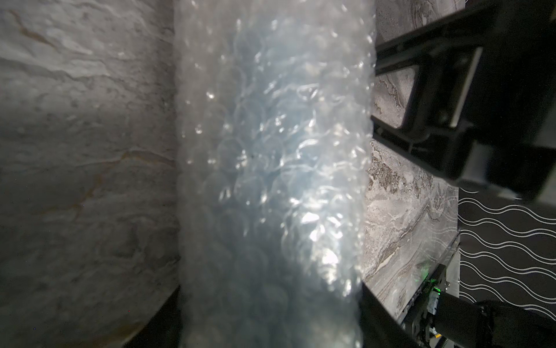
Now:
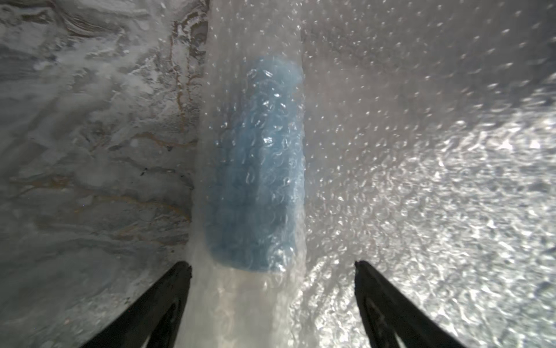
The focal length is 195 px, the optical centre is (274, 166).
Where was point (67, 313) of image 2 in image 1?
out of view
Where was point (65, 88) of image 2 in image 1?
out of view
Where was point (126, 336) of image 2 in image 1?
on the gripper
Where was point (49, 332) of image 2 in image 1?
out of view
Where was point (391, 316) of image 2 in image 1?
on the gripper
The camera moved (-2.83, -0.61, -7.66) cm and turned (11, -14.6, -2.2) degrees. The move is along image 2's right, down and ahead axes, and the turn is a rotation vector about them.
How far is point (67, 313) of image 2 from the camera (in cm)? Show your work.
Same point in image 1: out of view, so can't triangulate
Estimated depth ≈ 11.3 cm
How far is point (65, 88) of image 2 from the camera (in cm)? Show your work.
Same point in image 1: out of view, so can't triangulate
Estimated depth ≈ 12.4 cm
